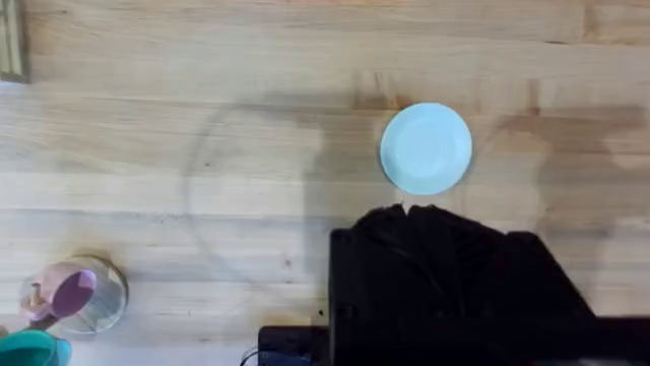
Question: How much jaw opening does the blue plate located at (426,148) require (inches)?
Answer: 4.5 in

